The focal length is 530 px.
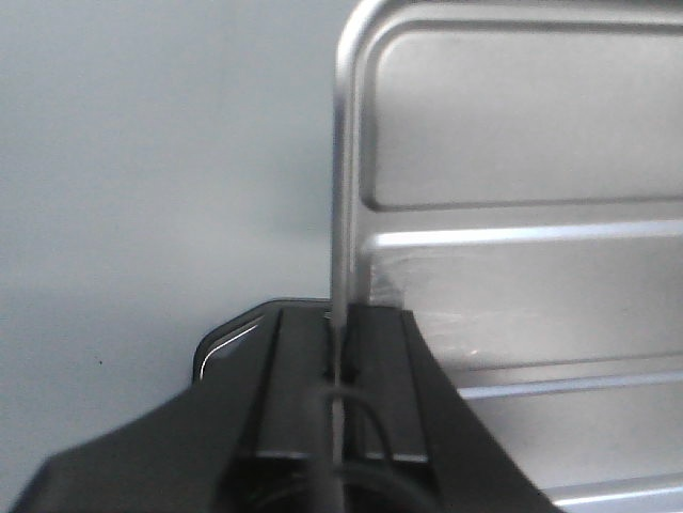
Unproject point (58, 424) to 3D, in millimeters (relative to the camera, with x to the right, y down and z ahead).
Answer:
(-481, 342, 942)

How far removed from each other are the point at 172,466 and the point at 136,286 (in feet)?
3.013

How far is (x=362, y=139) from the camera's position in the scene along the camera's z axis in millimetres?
115

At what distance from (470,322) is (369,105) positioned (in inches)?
2.46

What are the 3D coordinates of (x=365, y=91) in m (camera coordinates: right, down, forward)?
(0.008, -0.030, 0.113)

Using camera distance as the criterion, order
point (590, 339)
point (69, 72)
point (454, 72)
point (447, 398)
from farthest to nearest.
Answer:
1. point (69, 72)
2. point (590, 339)
3. point (454, 72)
4. point (447, 398)

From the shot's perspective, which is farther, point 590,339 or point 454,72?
point 590,339

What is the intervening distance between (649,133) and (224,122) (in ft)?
2.700

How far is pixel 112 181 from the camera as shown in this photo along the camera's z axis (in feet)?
2.925

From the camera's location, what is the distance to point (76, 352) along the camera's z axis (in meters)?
0.937

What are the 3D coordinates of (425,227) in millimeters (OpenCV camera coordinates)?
(23, -1, 127)

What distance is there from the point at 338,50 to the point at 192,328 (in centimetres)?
89.7

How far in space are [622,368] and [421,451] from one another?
10.7 cm

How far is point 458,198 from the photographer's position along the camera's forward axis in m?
0.127

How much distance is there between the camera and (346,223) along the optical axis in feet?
0.383

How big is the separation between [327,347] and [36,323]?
0.980 metres

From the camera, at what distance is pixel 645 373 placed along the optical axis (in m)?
0.151

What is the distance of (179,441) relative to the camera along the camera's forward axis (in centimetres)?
6.7

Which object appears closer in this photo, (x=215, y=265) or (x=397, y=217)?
(x=397, y=217)

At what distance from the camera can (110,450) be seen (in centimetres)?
6.3

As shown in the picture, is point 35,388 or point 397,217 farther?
point 35,388

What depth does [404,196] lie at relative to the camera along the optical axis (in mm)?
124

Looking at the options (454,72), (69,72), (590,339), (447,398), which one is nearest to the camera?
(447,398)
